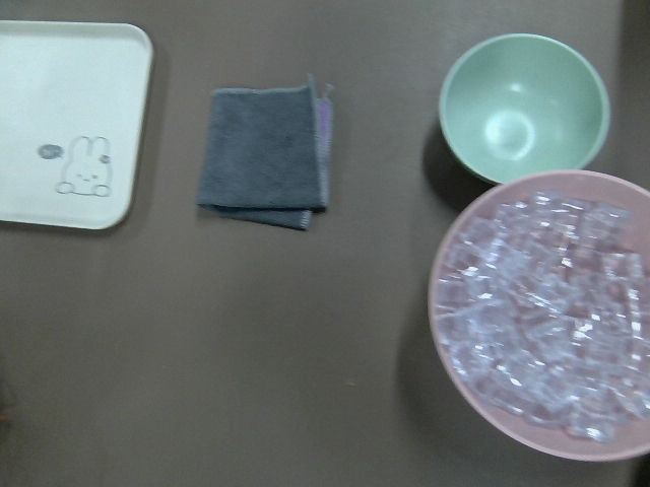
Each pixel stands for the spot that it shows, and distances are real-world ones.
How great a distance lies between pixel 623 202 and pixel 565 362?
129 mm

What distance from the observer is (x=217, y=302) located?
0.455m

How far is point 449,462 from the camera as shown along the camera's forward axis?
417 millimetres

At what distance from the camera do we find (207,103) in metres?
0.481

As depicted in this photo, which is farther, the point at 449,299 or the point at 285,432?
the point at 285,432

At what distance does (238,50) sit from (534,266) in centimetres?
35.7

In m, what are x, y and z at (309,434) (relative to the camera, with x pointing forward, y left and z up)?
(0.430, 0.016, -0.177)

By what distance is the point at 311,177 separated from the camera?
0.453 metres

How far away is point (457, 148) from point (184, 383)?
0.336 m

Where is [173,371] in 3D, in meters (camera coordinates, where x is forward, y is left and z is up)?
(0.450, 0.147, -0.124)

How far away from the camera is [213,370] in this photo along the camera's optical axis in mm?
446

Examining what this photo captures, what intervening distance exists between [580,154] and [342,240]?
8.81 inches

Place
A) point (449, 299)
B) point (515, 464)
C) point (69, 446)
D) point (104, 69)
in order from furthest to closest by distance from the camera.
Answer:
1. point (104, 69)
2. point (69, 446)
3. point (515, 464)
4. point (449, 299)

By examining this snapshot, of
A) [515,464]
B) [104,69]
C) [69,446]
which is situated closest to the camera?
[515,464]

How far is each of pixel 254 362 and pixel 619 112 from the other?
1.372ft

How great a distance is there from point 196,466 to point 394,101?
396mm

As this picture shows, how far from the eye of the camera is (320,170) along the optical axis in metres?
0.453

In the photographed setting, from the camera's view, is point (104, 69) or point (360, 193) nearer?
point (360, 193)

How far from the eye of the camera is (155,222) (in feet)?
1.546

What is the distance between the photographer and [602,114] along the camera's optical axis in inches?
15.76

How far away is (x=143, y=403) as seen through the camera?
448mm

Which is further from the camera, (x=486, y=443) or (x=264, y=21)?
(x=264, y=21)

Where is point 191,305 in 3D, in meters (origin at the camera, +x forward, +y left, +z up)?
(0.457, 0.131, -0.062)
